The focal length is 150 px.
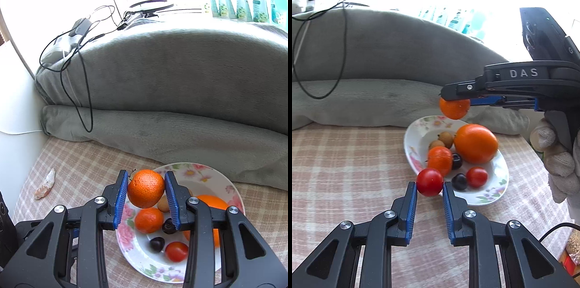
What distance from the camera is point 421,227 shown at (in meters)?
0.149

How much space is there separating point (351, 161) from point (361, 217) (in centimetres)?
8.0

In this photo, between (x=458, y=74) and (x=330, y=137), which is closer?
(x=330, y=137)

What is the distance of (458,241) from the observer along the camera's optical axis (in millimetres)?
65

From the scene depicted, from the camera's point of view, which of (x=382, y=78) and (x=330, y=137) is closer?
(x=330, y=137)

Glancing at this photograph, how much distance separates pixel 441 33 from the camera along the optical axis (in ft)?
0.688

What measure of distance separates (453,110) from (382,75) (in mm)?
157

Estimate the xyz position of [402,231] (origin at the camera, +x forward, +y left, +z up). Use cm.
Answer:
(6.7, 1.8, -4.7)

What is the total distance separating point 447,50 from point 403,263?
0.331 meters

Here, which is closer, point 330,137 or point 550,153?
point 550,153

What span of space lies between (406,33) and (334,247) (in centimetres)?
27.7

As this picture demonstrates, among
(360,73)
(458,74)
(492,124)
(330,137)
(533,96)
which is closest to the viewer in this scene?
(533,96)

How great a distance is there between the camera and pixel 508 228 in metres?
0.063

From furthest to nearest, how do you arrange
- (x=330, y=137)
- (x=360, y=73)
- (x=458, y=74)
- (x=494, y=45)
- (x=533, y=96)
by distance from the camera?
(x=494, y=45)
(x=458, y=74)
(x=360, y=73)
(x=330, y=137)
(x=533, y=96)

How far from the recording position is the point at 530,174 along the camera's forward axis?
1.017ft

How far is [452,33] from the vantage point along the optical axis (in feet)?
0.710

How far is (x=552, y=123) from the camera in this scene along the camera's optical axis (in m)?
0.109

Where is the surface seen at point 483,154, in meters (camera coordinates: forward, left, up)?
(0.217, -0.073, -0.015)

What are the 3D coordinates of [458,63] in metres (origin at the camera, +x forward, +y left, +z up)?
(0.266, -0.048, 0.165)

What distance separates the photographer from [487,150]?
0.217m

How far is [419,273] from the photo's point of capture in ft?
0.346

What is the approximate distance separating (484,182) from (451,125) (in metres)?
0.126

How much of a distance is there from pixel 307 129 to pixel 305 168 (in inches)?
3.26
